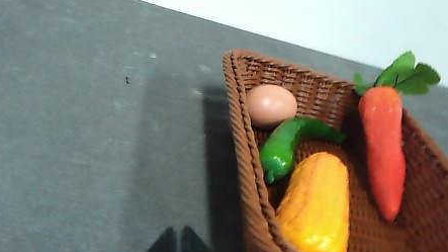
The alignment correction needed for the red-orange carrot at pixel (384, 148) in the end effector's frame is 18.1 cm right and 8.8 cm down.
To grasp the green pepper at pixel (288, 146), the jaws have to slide right.
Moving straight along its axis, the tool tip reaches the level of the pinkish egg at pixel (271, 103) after 30.8 cm.
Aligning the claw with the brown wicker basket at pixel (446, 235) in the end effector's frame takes 19.7 cm right and 12.3 cm down.
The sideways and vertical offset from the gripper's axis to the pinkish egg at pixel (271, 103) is 8.5 cm right and 5.8 cm down.
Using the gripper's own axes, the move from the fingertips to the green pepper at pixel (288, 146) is 8.8 cm right, 7.3 cm down and 24.1 cm forward.
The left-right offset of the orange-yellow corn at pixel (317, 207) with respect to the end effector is 8.5 cm right.
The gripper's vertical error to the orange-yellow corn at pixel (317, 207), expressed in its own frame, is 7.6 cm down.
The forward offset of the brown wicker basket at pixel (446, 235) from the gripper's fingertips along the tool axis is 18.9 cm.
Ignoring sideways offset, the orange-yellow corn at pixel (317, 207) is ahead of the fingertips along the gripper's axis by 14.7 cm.
